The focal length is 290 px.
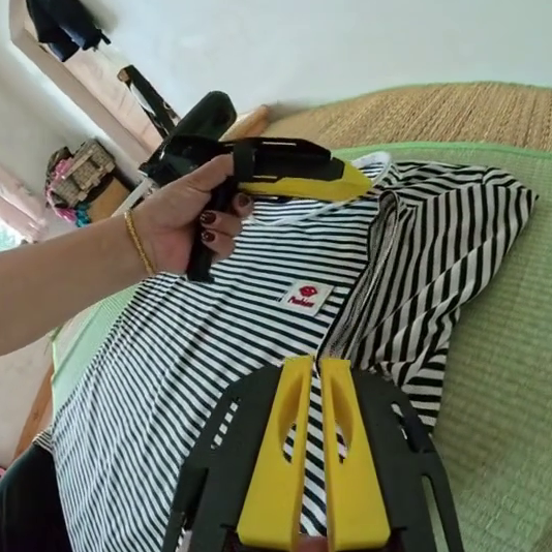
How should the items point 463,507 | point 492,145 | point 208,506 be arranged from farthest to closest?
1. point 492,145
2. point 463,507
3. point 208,506

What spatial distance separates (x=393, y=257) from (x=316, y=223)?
0.13m

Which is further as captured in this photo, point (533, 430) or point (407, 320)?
point (407, 320)

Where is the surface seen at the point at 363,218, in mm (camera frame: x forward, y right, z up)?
(322, 96, 68)

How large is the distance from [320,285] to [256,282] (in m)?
0.10

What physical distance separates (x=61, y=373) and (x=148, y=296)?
1.395 feet

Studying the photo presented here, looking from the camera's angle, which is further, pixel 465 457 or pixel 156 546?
pixel 156 546

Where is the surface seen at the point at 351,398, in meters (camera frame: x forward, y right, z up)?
(0.085, 0.024, -0.039)

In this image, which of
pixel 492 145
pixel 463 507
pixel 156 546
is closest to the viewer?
pixel 463 507

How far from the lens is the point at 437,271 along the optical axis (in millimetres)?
215

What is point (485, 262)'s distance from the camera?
0.19 m

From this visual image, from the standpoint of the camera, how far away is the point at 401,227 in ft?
0.90

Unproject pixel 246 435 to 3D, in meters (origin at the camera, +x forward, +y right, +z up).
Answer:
(0.074, -0.010, -0.045)

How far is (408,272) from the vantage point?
0.23 metres

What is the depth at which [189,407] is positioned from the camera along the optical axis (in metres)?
0.28

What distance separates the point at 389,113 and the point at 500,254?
0.43 meters

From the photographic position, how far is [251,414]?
81 mm

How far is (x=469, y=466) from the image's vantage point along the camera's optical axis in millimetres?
113

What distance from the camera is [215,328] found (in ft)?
1.13

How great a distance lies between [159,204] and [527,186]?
33.9cm

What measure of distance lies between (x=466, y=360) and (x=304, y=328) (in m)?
0.14

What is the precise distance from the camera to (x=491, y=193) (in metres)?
0.23

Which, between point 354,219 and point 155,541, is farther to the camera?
point 354,219
